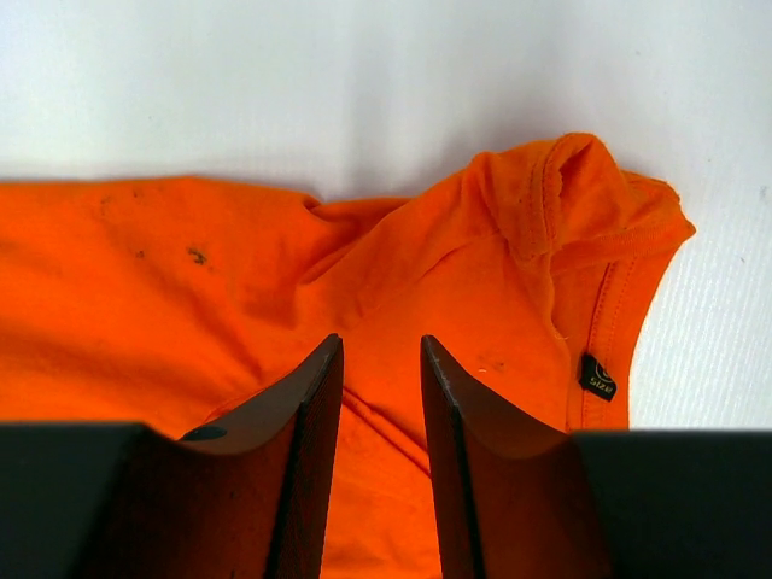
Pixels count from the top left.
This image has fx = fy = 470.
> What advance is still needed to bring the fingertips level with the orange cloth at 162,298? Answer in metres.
0.06 metres.
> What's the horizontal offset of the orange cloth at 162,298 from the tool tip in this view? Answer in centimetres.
Left: 11 centimetres.
